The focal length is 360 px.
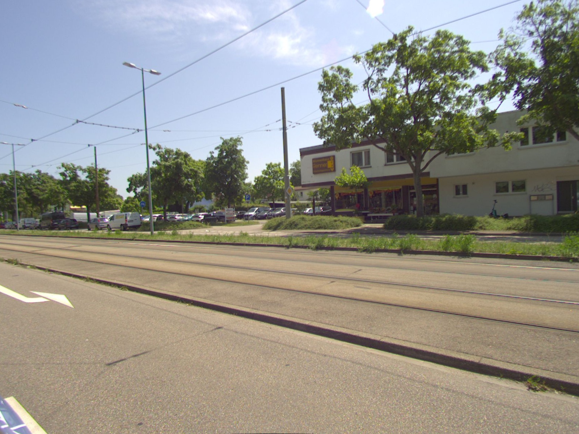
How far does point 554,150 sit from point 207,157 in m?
30.9

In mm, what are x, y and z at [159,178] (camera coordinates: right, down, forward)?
(-14870, -4239, 40457)

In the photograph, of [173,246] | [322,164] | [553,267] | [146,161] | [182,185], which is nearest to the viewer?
[553,267]

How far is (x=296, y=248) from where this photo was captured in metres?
13.3

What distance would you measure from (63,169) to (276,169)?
32350 mm

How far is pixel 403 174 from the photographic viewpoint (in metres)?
28.6

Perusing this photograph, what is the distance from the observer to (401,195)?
36.3 m

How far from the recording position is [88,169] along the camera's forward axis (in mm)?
50016

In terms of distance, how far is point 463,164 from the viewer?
25832 mm

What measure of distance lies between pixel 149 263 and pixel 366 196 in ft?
80.2

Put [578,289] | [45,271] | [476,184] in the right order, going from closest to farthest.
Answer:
[578,289] → [45,271] → [476,184]

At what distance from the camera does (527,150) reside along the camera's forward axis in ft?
77.1

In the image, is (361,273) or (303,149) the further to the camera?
(303,149)

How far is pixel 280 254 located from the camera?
12.3 metres

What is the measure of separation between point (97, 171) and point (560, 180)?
52.9 m

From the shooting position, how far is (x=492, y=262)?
8.86 meters

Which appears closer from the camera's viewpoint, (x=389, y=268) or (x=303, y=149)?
(x=389, y=268)

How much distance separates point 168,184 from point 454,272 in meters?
34.0

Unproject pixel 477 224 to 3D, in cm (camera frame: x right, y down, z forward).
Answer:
(951, 38, 1867)

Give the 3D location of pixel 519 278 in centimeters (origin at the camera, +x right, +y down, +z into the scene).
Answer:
(433, 113, 701)

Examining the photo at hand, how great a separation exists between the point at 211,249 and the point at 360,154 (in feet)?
64.1

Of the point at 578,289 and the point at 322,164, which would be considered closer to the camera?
the point at 578,289

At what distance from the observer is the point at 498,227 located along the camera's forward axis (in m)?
18.4
